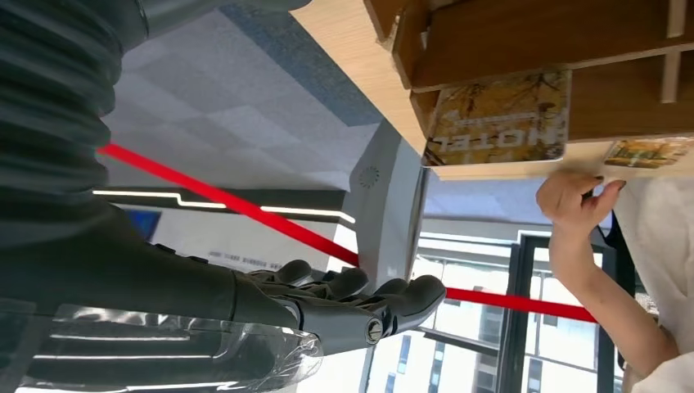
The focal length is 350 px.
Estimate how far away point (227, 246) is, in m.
4.325
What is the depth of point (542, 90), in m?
0.136
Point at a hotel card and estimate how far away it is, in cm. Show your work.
Pixel: (498, 117)
Edge pixels: (429, 120), (569, 113)
Size in the image = √((569 − 429)² + (120 − 113)²) = 140 px
Real size ≈ 5.4 cm
Depth = focal length × real size / size in the image = 350 × 5.4 / 140 = 13.5 cm
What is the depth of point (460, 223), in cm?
349.3
